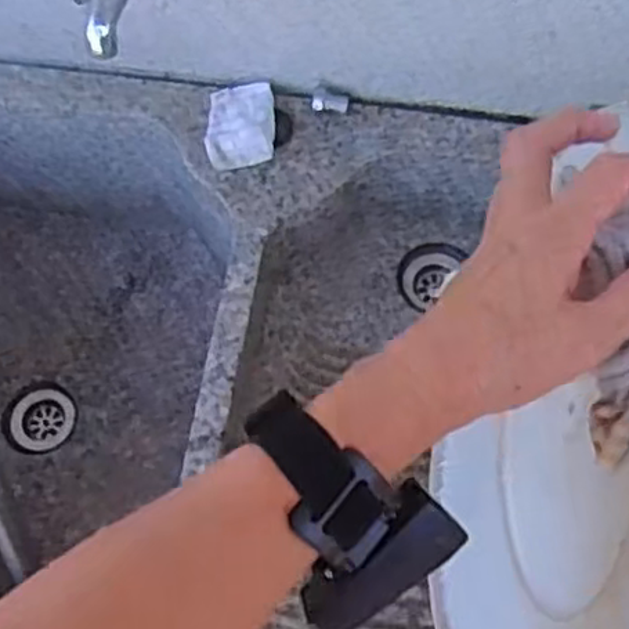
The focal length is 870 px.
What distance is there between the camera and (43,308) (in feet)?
2.836

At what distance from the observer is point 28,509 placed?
79.7 cm

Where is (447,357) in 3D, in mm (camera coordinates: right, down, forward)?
(51, 16, 331)

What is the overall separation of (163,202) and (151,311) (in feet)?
0.353

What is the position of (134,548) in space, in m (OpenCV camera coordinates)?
(-0.062, 0.080, 0.302)

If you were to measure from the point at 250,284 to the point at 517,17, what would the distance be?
0.891ft

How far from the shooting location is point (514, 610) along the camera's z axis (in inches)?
16.86

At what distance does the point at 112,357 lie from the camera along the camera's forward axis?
0.844 meters

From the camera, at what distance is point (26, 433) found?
0.822 meters

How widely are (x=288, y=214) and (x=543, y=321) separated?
37.5 cm

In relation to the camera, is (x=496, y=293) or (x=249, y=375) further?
(x=249, y=375)

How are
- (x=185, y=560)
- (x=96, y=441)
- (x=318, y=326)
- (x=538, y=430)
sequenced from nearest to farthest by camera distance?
1. (x=185, y=560)
2. (x=538, y=430)
3. (x=318, y=326)
4. (x=96, y=441)

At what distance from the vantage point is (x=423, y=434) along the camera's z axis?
0.325m

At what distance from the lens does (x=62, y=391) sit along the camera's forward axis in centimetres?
83.4

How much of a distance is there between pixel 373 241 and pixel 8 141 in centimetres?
33.9

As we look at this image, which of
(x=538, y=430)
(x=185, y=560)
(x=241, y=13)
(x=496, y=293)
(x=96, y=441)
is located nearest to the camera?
(x=185, y=560)

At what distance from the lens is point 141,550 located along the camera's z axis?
30.2 cm

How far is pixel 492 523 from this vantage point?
0.468 metres

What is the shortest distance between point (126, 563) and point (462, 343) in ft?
0.476

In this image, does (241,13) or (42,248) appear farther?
(42,248)

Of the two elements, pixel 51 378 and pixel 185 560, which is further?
pixel 51 378

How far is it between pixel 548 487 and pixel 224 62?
43.5cm

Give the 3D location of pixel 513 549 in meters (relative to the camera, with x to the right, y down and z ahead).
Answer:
(0.102, 0.120, 0.446)
